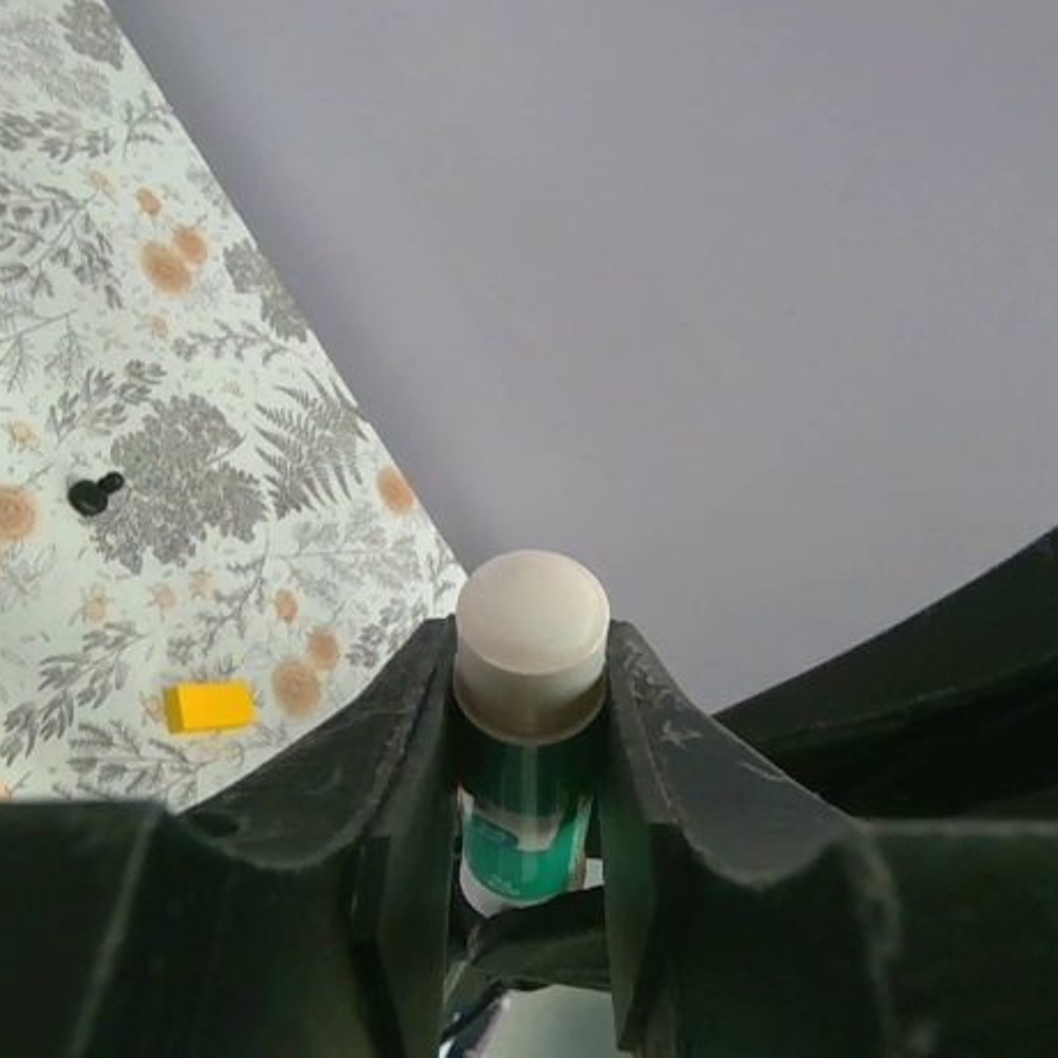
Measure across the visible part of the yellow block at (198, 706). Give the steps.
Actual span ≈ 4.8 cm
Endpoints: (167, 710), (251, 701)
Span in the image = sqrt((251 - 167)^2 + (710 - 701)^2) = 84 px
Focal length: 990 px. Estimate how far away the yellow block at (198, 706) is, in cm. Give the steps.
Distance = focal length * actual span / span in the image = 990 * 4.8 / 84 = 56.6 cm
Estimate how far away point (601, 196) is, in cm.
72.1
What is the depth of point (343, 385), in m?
0.80
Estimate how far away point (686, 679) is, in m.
0.86
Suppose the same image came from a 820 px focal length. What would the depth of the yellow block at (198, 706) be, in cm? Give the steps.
Distance = focal length * actual span / span in the image = 820 * 4.8 / 84 = 46.9 cm
